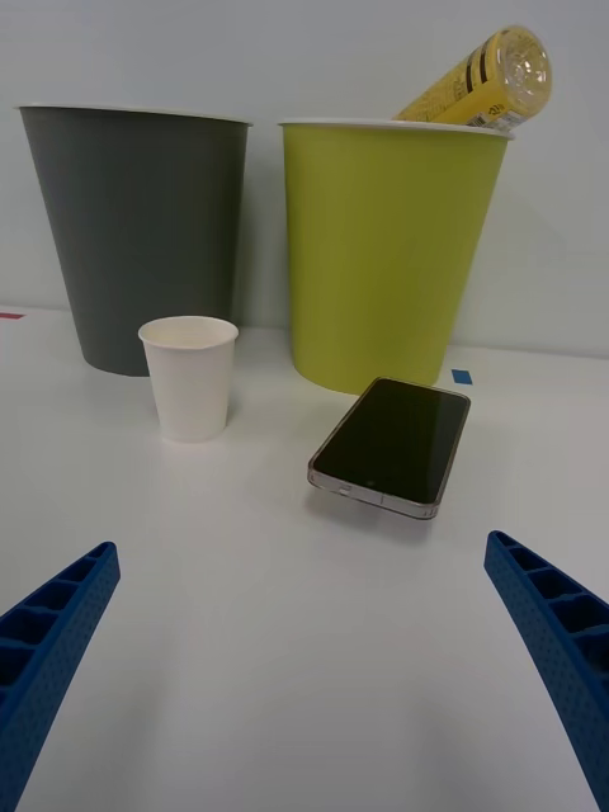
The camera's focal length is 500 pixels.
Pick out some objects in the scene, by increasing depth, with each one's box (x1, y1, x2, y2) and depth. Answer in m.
black smartphone: [308, 378, 471, 519]; 0.322 m
white paper cup: [138, 316, 239, 443]; 0.344 m
yellow plastic bottle: [395, 27, 552, 131]; 0.346 m
green bin: [283, 119, 511, 393]; 0.394 m
dark gray bin: [19, 105, 249, 376]; 0.402 m

